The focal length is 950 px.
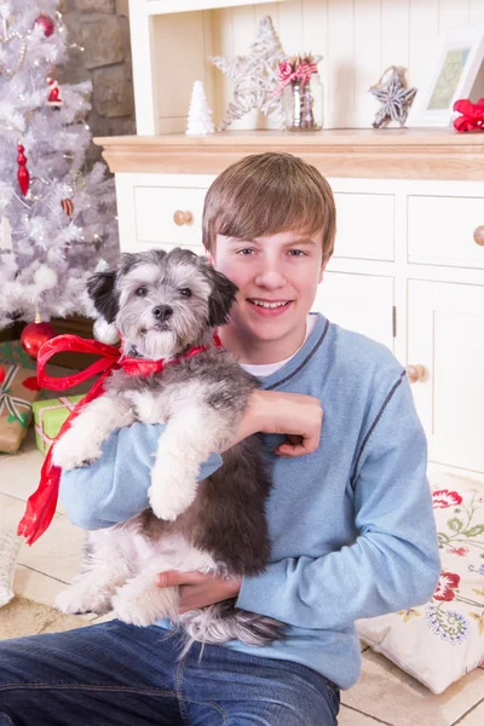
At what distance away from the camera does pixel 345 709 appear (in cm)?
183

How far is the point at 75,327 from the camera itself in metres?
4.28

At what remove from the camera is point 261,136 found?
3.10 meters

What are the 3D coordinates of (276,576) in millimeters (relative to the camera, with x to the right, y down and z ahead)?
(51, 314, 1395)

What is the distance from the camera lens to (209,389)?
1350 millimetres

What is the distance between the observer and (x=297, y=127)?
3293 mm

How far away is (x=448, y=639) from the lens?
76.9 inches

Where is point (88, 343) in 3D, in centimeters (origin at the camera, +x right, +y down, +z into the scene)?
(-24, -3, 146)

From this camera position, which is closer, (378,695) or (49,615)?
(378,695)

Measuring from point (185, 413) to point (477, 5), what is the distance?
7.72 ft

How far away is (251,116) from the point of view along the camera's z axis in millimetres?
3756

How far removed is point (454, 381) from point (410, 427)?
140 cm

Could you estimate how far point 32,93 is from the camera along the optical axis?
3502mm

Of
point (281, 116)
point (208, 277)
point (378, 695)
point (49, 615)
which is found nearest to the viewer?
point (208, 277)

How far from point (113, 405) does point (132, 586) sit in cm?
27

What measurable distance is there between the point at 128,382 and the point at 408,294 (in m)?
1.55

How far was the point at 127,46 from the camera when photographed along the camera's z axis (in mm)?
4133

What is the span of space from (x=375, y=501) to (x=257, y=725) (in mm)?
360

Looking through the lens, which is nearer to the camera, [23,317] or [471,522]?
[471,522]

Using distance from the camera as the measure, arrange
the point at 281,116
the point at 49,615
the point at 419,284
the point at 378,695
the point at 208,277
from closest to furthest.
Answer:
the point at 208,277, the point at 378,695, the point at 49,615, the point at 419,284, the point at 281,116

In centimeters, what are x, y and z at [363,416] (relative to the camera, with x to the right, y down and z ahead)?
(19, 8, 145)

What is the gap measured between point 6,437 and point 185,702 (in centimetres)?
210

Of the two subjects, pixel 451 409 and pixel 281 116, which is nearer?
pixel 451 409
